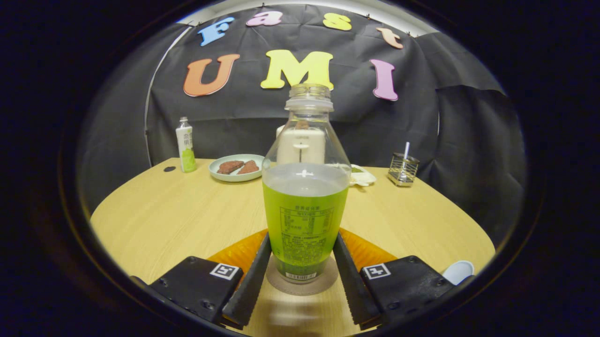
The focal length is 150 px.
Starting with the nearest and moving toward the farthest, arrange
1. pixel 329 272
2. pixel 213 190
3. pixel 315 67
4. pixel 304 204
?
1. pixel 304 204
2. pixel 329 272
3. pixel 213 190
4. pixel 315 67

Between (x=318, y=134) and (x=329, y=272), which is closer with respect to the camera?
(x=318, y=134)

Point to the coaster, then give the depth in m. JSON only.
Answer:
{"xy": [302, 283], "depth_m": 0.120}

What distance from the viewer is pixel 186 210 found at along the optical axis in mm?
229

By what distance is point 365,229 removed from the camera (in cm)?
23.8

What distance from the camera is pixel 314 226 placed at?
88 mm

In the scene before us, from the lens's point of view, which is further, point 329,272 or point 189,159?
point 189,159

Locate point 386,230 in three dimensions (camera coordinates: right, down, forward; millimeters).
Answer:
(154, 126, 230)

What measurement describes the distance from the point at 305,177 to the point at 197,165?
569mm

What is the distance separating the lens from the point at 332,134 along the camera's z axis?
0.096m

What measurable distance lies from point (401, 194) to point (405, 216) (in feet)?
0.402

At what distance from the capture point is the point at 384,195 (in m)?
0.364

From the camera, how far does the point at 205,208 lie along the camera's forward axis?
0.823 ft

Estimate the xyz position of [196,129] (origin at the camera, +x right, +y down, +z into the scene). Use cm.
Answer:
(-49.9, -22.5, 54.0)

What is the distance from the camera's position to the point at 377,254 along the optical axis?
8.3 cm

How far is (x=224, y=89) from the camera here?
0.491 m

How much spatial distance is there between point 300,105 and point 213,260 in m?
0.136

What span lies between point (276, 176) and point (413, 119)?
872mm
